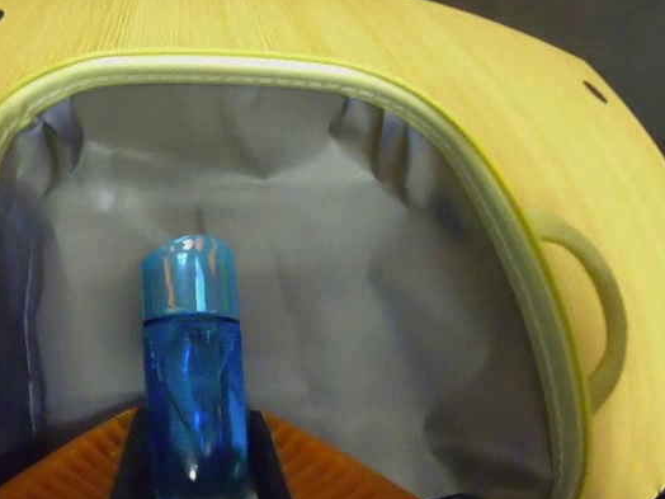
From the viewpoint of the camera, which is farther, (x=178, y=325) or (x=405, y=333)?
(x=405, y=333)

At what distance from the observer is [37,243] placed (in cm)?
15.2

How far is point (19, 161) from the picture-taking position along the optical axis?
15.0 centimetres

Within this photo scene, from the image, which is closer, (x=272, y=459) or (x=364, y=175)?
(x=272, y=459)

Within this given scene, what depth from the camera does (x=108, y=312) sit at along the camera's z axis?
155mm

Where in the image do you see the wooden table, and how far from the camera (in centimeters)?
(276, 17), 37.5 centimeters

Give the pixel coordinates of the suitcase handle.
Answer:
(616, 320)

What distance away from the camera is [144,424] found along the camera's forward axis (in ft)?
0.385

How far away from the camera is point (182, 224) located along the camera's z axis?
0.196m

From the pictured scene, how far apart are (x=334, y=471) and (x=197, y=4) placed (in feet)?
1.535

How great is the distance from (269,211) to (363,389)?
0.115 meters

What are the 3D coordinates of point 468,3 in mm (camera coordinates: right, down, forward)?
(264, -433, 522)

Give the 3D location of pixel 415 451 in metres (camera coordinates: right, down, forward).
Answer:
(0.047, 0.104, 0.168)

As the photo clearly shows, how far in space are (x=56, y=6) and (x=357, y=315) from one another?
1.494 ft

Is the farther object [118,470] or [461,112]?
[461,112]

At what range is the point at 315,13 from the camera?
0.400m

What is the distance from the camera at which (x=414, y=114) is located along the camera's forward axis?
207mm

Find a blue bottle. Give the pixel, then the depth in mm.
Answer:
(192,391), 118 mm

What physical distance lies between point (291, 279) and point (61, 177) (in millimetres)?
139

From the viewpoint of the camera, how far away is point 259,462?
0.108m

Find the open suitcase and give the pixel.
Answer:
(536,315)
